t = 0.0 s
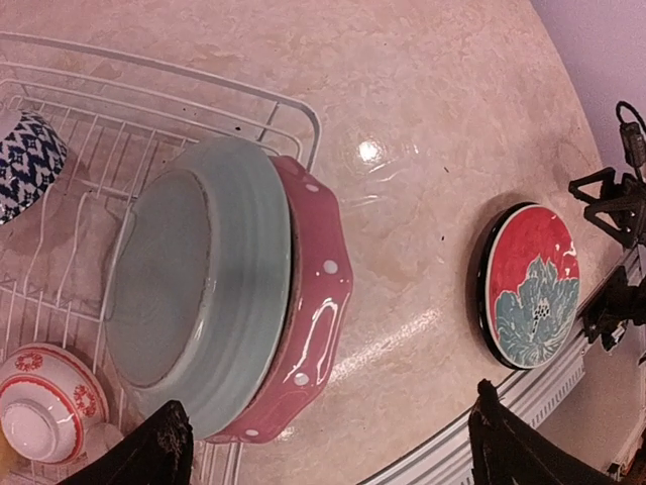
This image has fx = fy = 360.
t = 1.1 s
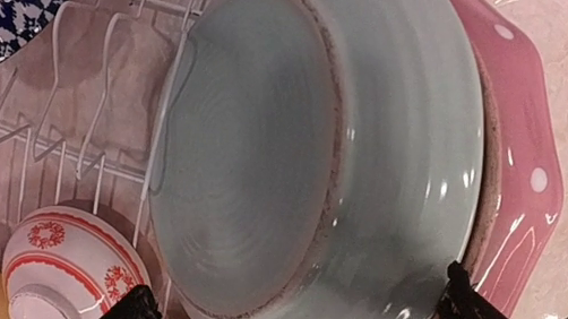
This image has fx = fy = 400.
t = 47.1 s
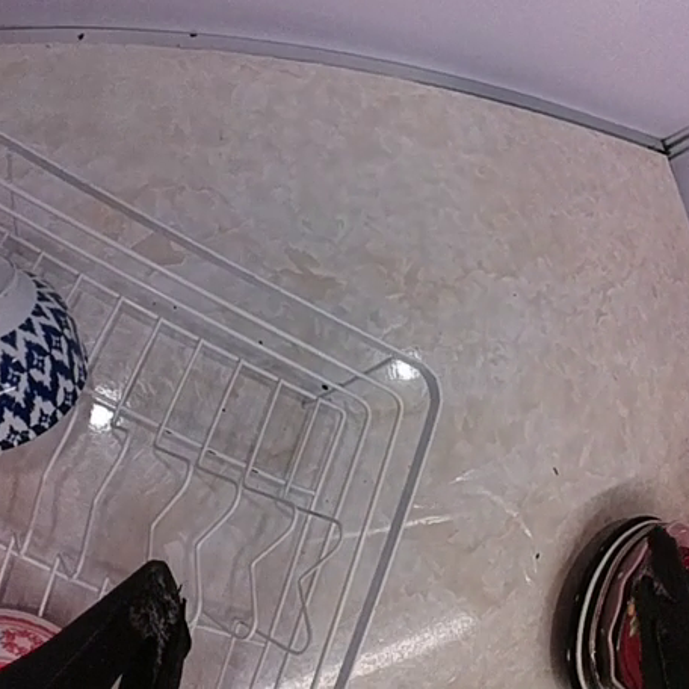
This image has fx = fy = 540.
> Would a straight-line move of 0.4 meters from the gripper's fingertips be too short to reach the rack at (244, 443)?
No.
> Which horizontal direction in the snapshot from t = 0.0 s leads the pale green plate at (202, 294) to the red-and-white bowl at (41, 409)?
left
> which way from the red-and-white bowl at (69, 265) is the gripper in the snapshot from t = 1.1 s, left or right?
right
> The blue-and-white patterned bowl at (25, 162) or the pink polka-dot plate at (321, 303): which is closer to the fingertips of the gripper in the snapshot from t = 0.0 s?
pink polka-dot plate
